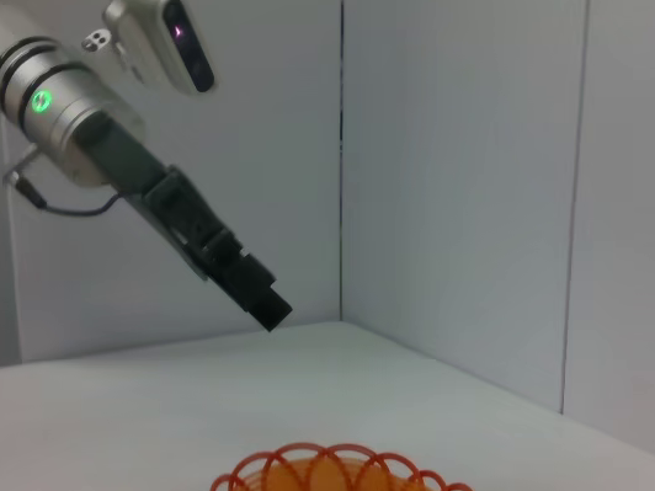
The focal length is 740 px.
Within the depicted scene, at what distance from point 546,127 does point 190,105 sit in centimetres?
42.9

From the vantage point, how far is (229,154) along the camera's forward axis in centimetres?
91.7

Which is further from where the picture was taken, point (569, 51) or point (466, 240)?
point (466, 240)

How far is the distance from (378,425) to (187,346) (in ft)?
1.07

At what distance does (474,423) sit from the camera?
63.2cm

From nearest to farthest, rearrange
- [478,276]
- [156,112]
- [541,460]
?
[541,460] → [478,276] → [156,112]

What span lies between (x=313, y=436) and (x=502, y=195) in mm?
284

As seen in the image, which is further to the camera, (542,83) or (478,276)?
(478,276)

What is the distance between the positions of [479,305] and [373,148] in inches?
10.33

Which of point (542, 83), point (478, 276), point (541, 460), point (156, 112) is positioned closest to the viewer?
point (541, 460)

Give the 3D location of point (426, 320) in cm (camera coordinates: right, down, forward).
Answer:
(11.1, 8.4, 82.9)

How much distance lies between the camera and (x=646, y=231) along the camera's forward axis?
1.828 feet

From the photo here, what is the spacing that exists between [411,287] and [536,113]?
0.27 m

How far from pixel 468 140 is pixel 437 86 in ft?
0.26

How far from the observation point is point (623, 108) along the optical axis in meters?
0.57

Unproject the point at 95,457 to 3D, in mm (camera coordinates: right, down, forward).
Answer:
(-178, 163, 574)

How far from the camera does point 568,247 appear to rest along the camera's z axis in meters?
0.63

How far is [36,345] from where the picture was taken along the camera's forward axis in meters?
0.84

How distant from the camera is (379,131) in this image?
0.89 meters

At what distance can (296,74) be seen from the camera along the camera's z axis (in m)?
0.94

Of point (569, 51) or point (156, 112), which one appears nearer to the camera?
point (569, 51)

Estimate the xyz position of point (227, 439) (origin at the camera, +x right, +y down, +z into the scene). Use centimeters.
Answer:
(-8.2, 15.8, 60.4)

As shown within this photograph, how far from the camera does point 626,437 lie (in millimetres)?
589
